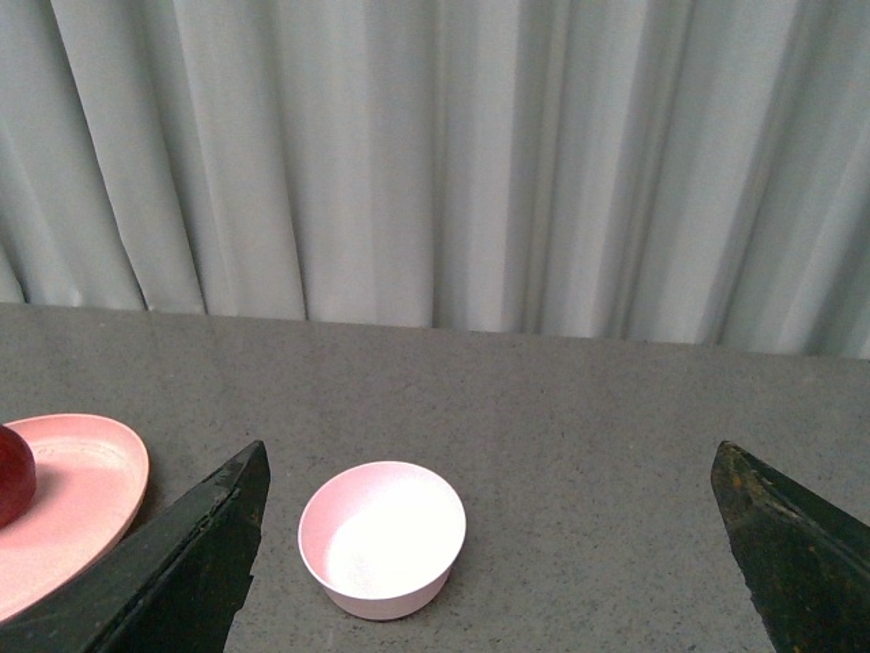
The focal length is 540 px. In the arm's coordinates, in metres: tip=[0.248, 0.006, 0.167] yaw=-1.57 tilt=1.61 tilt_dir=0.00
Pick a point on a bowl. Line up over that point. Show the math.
Bowl: pixel (382, 538)
Spot straight below the gripper: below the picture
Offset right in the picture ≈ -0.057 m
Offset up in the picture ≈ 0.233 m
Picture right, in the arm's axes = (cos(yaw), sin(yaw)) = (cos(-1.57), sin(-1.57)) = (0.001, -1.000)
Picture up, in the arm's axes = (-sin(yaw), cos(yaw)) = (1.000, 0.001)
Move = offset right × picture right + offset up × picture up = -0.057 × (0.001, -1.000) + 0.233 × (1.000, 0.001) = (0.233, 0.057) m
Goal = tip + move = (0.248, 0.006) + (0.233, 0.057) = (0.481, 0.063) m
Length of the move = √(0.233² + 0.057²) = 0.240 m
Lined up before the move (within 0.02 m)? 0.240 ≥ 0.02, so no
